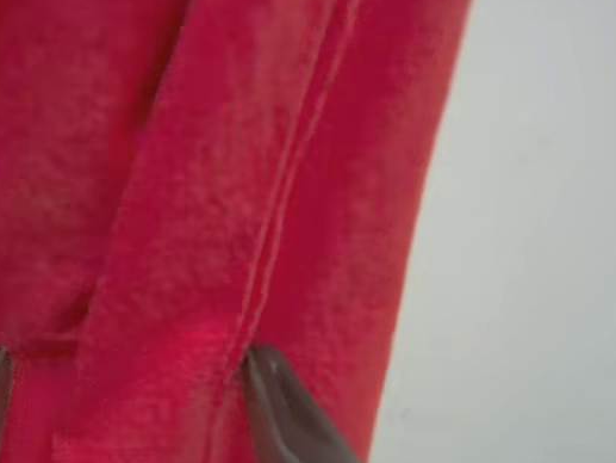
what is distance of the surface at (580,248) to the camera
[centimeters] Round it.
I'd say 54 centimeters.
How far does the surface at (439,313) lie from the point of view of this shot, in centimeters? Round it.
I'd say 59 centimeters.
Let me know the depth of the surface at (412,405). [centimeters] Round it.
Roughly 62 centimeters.
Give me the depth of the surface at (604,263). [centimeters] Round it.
Looks like 54 centimeters.
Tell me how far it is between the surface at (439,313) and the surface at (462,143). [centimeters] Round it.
Roughly 15 centimeters.
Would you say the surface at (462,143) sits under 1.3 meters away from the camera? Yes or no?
yes
